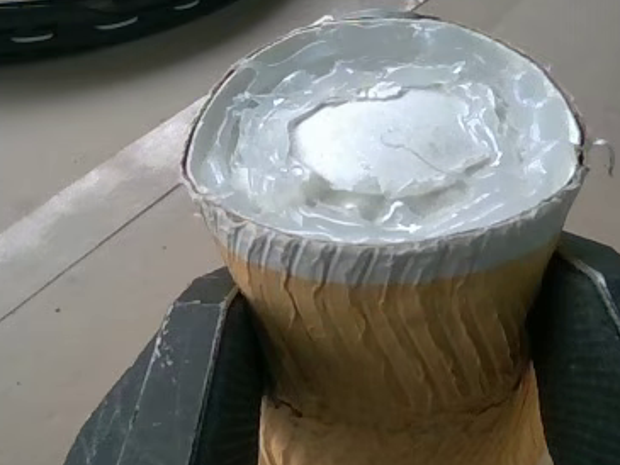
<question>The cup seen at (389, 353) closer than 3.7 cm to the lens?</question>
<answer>no</answer>
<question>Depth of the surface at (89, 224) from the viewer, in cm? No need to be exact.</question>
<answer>The camera is 19 cm from the surface at (89, 224).</answer>
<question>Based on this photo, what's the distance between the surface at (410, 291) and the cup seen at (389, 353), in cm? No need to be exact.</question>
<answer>Around 1 cm, point to point.</answer>
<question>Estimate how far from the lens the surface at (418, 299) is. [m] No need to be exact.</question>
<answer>About 0.07 m from the camera.</answer>
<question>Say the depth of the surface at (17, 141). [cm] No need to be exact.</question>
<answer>I'd say 21 cm.</answer>
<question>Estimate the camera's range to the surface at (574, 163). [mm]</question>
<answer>It's about 80 mm away.</answer>
